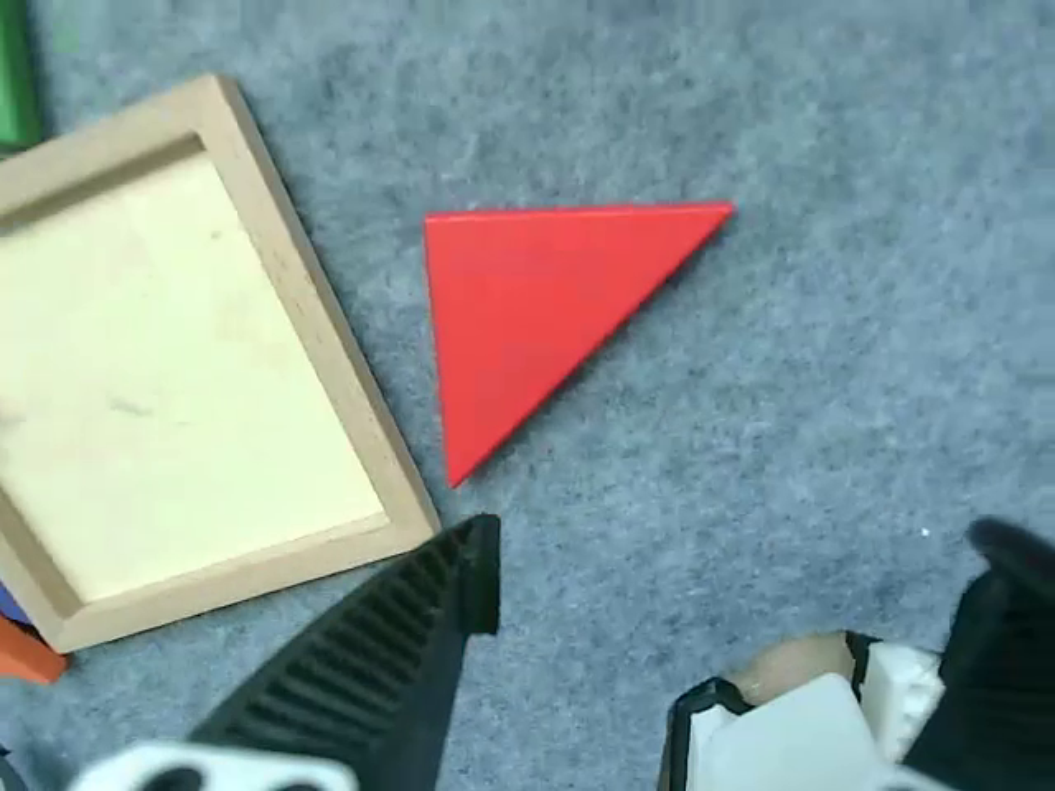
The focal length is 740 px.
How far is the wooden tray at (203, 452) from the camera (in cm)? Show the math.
True span ≈ 12.0 cm
Edge pixels: (47, 143), (240, 598)
Span in the image = √((240 − 47)² + (598 − 143)²) = 494 px
Depth = focal length × true span / span in the image = 740 × 12.0 / 494 = 18.0 cm
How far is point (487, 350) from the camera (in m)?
0.17
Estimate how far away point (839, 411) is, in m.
0.18
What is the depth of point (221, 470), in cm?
19.4
